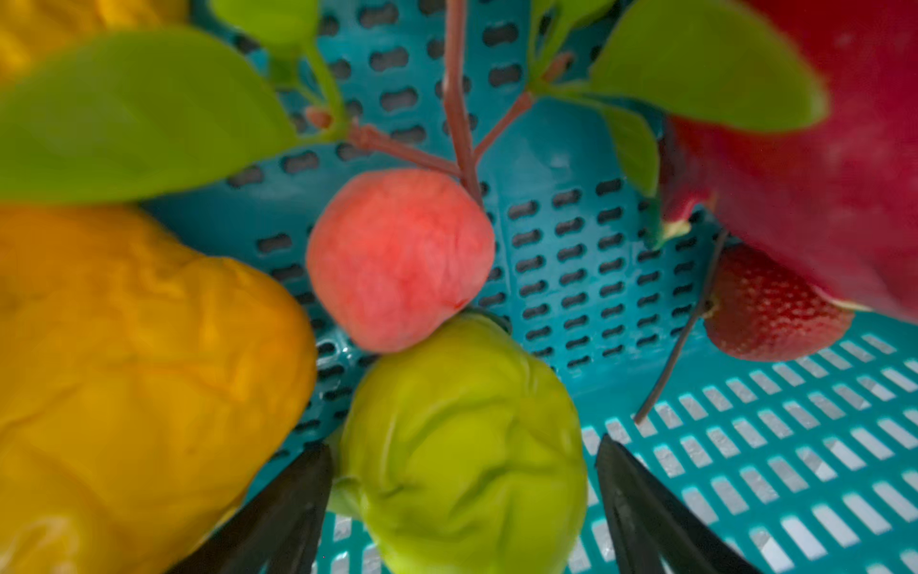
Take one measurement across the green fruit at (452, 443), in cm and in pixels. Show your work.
True span ≈ 6.3 cm
Endpoints: (339, 443), (581, 443)
Apparent span = 581 - 339 = 242 px
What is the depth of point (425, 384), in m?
0.076
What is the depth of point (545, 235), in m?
0.108
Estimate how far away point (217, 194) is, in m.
0.086
